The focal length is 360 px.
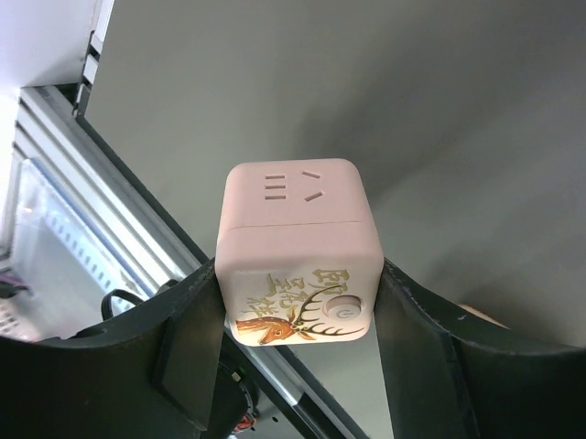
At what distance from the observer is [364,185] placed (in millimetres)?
192

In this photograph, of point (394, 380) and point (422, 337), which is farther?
point (394, 380)

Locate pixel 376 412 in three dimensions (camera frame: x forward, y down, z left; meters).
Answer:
(0.257, 0.140, -0.057)

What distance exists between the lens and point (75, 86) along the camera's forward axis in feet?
1.093

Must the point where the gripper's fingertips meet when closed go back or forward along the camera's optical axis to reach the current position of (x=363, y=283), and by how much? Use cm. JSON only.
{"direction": "back", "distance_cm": 3.0}

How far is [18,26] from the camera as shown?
10.78 inches

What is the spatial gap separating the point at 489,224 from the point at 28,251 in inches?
20.96

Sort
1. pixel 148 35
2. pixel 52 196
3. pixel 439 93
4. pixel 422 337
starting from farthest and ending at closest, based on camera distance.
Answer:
1. pixel 52 196
2. pixel 148 35
3. pixel 439 93
4. pixel 422 337

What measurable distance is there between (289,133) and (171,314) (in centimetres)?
13.9

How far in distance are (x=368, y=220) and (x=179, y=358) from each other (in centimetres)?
7.5

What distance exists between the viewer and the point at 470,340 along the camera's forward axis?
0.066 metres

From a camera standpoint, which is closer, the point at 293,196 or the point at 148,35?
the point at 293,196

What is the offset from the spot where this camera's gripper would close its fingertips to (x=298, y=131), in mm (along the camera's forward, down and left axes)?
(51, -69, 0)

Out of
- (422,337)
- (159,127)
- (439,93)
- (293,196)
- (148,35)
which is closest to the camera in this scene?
(422,337)

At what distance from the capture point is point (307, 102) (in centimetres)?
19.1

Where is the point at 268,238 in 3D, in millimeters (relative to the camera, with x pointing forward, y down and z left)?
(119, 6, 10)

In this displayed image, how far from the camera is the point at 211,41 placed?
0.207 meters

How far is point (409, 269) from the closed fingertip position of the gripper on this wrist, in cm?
7.9

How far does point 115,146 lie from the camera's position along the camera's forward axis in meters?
0.289

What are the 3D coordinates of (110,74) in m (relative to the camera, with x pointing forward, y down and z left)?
(0.260, -0.107, 0.138)

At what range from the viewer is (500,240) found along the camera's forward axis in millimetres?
168

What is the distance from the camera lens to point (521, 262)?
167mm

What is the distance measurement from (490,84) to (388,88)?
0.140ft

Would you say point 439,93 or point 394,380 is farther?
point 439,93

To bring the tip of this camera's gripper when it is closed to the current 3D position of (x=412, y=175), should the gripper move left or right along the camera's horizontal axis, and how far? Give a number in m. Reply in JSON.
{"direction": "right", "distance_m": 0.056}

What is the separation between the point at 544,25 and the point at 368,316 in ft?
0.415
